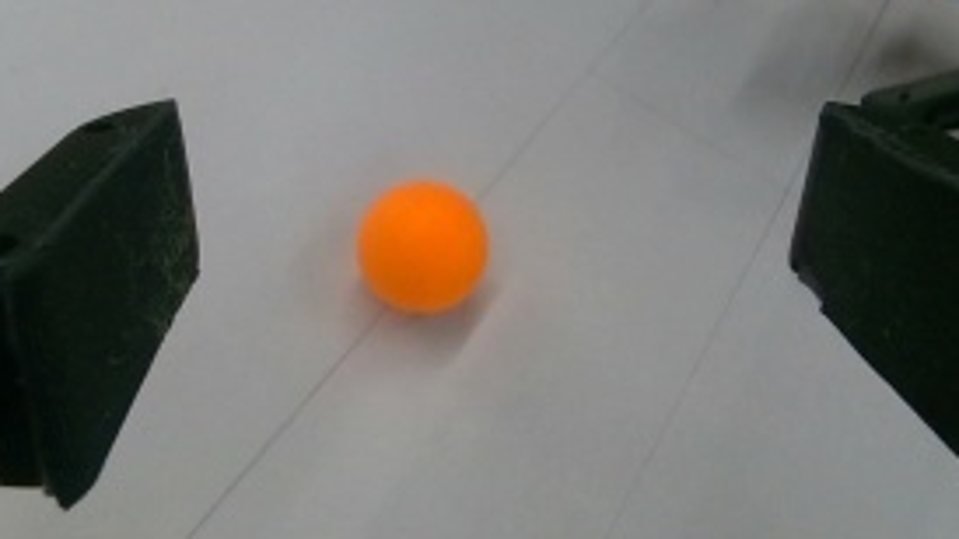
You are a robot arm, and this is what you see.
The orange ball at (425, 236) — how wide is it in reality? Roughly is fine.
38 millimeters
